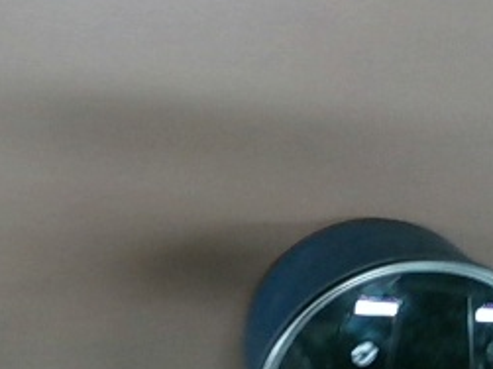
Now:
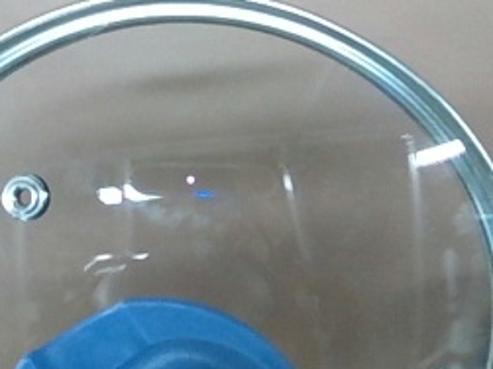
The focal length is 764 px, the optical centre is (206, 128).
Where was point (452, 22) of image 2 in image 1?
[290, 22]
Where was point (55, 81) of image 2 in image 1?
out of view
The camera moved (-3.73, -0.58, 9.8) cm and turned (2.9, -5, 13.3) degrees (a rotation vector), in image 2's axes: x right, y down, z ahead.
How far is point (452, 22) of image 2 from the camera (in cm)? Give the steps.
Same point in image 1: (290, 22)
Lens distortion: small
With the camera's turn undone = (290, 22) rotated by (-2.9, 5, -13.3) degrees = (334, 36)
Parallax in x = 334 − 452 = -118 px
Pixels from centre = 334 − 206 = 128 px
Depth = (focal length × move right − pixels from centre × move ahead) / parallax = (764 × (-3.73) − 128 × 9.8) / (-118) = (-2849.72 − 1254.4) / (-118) = -4104.12 / (-118) = 34.8 cm
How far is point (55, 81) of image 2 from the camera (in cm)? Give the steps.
Same point in image 1: out of view, so can't triangulate
Depth ≈ 33.0 cm
